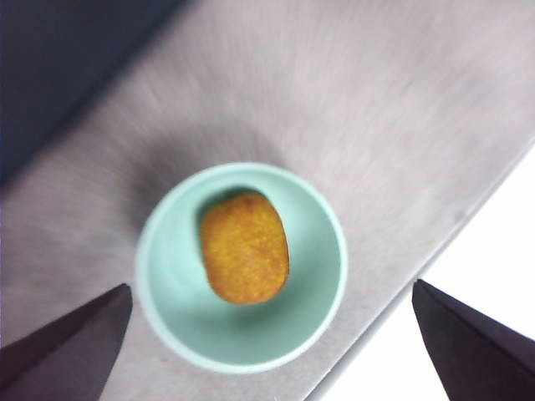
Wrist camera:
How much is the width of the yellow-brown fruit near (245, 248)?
approx. 55 millimetres
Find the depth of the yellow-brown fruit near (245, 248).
approx. 231 millimetres
